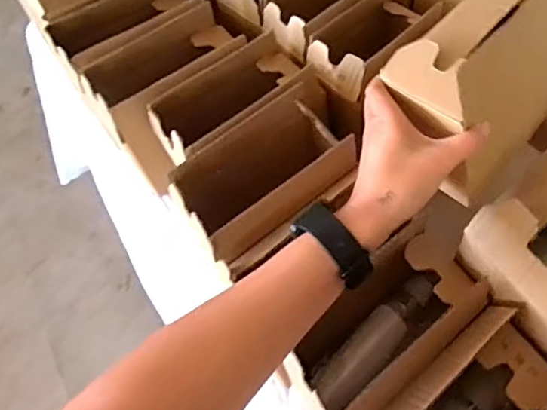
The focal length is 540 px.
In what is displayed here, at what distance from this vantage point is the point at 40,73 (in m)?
1.119

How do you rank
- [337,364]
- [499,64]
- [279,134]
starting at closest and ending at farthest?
[499,64] < [337,364] < [279,134]

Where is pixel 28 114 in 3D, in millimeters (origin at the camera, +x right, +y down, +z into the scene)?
(-705, -283, 1775)

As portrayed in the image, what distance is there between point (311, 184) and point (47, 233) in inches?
44.59

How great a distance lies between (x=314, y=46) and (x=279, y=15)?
8.0 cm

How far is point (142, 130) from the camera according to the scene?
63.5 cm

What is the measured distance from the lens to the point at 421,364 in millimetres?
454

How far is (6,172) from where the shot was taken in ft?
5.619

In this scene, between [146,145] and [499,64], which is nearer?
[499,64]

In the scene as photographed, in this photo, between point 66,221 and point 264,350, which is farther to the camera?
point 66,221

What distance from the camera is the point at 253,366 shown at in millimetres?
355

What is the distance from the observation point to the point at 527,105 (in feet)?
1.472

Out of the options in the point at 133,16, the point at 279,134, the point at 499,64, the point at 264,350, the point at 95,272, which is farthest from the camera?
the point at 95,272

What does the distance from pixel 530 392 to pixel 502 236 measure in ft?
0.412

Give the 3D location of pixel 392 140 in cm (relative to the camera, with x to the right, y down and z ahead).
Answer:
(8.9, -4.8, 39.4)

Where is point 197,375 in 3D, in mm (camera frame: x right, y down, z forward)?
(-38, 93, 335)

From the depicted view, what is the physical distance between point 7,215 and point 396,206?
1.389 meters

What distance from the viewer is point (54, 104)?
1193 mm

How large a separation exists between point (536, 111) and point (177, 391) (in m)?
0.369

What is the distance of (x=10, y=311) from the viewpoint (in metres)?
1.433

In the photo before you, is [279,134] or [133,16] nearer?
[279,134]

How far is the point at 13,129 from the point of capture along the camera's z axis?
1.768 metres

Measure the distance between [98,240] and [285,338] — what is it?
1185 mm
